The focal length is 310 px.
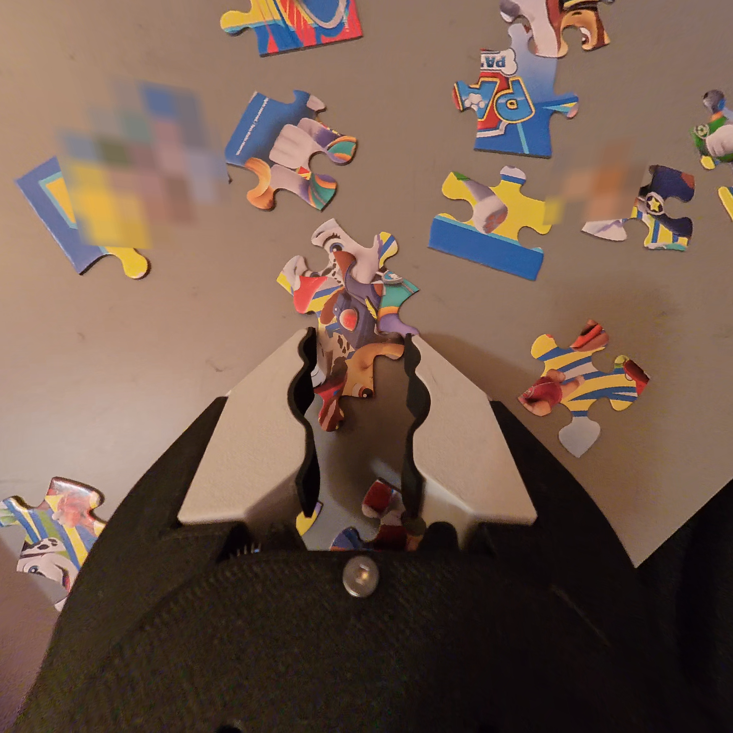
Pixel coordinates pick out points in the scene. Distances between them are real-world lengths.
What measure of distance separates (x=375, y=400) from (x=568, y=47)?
0.224 metres

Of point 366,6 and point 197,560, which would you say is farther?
point 366,6

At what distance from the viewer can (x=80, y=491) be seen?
5.73 inches

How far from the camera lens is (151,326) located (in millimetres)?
152

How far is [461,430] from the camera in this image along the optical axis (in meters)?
0.083

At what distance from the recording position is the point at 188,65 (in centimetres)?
16.2

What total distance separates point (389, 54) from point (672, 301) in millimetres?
203

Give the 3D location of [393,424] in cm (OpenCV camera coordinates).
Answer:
(1.4, 2.9, 15.5)

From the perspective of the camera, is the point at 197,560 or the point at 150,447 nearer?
the point at 197,560

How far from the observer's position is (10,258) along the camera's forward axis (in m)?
0.151

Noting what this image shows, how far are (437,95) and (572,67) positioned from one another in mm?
79

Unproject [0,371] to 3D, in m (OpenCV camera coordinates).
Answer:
(-0.175, 0.002, 0.147)

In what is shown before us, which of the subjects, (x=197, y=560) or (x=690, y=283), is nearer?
(x=197, y=560)

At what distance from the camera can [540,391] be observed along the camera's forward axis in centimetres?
15.9

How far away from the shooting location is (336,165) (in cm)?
16.2

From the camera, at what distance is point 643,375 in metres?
0.162

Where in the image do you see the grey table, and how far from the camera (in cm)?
(159, 357), 15.2 cm

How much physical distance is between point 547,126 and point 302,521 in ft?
0.801
